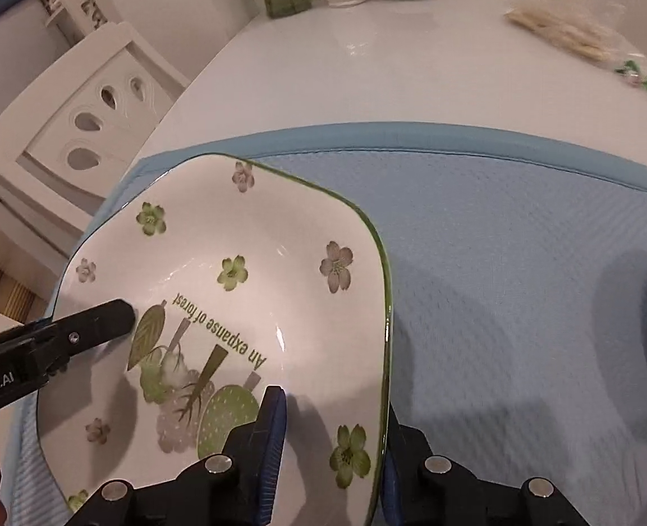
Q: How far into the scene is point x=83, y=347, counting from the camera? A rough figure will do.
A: 13 centimeters.
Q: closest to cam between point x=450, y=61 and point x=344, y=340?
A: Point x=344, y=340.
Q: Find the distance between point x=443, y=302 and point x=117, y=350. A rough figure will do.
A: 17 centimeters.
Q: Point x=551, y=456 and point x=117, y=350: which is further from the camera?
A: Point x=117, y=350.
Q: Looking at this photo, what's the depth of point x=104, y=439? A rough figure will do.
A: 13 centimeters.
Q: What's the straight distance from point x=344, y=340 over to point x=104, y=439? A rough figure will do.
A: 14 centimeters.
